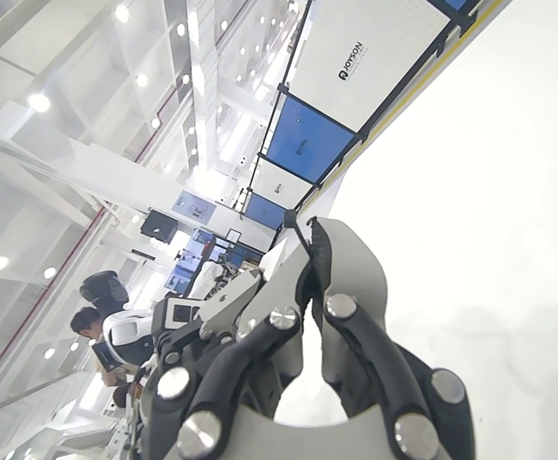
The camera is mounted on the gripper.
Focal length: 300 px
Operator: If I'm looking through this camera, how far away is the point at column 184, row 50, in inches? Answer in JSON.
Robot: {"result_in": 228.2}
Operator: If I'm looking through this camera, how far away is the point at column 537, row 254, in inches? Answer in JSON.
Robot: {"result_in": 5.8}
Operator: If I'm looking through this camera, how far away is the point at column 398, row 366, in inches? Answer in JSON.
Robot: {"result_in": 2.7}
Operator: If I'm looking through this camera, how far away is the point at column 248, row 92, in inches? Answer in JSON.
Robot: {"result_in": 247.1}
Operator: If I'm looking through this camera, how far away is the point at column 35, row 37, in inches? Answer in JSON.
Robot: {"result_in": 168.1}
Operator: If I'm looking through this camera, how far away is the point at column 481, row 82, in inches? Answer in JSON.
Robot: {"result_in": 11.4}
